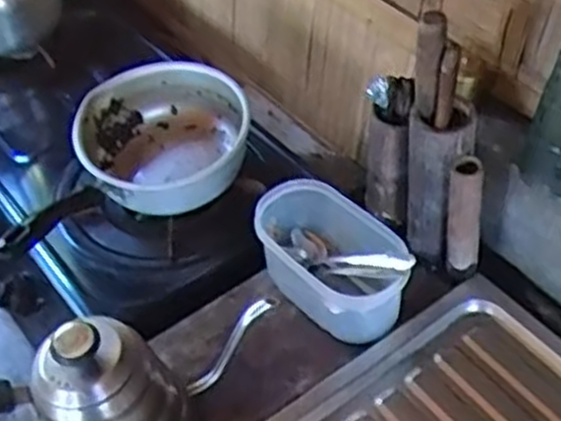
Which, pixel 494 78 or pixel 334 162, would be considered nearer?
pixel 494 78

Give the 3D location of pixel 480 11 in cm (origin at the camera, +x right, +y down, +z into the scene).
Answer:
(20.3, -20.2, 79.3)

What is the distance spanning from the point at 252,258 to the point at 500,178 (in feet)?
0.90

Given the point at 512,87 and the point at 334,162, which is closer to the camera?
the point at 512,87

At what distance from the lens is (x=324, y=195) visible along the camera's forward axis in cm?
79.0

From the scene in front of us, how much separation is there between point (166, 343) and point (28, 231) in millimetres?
171

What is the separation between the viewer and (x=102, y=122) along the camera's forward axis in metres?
0.94

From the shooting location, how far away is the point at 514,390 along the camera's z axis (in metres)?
0.72

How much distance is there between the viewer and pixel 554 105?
2.224 feet

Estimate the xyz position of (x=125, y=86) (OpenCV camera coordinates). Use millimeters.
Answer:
(-182, -146, 933)

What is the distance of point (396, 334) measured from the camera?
2.494 feet

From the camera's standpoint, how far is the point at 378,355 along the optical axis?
743mm

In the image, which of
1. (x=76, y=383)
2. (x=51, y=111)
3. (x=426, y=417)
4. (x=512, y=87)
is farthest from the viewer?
(x=51, y=111)

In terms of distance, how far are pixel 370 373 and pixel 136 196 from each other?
320mm

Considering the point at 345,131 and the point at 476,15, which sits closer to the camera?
the point at 476,15

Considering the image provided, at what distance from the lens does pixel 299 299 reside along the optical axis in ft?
2.59

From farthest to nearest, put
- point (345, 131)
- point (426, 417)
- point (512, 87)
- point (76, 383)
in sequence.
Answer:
1. point (345, 131)
2. point (512, 87)
3. point (426, 417)
4. point (76, 383)

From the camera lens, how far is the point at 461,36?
2.671ft

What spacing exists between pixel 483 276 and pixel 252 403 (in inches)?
10.47

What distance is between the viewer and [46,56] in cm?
114.3

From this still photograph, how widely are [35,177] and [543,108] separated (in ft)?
2.58

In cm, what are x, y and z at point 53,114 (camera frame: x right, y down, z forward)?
(-35.3, -14.9, 123.8)

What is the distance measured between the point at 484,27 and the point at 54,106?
712mm
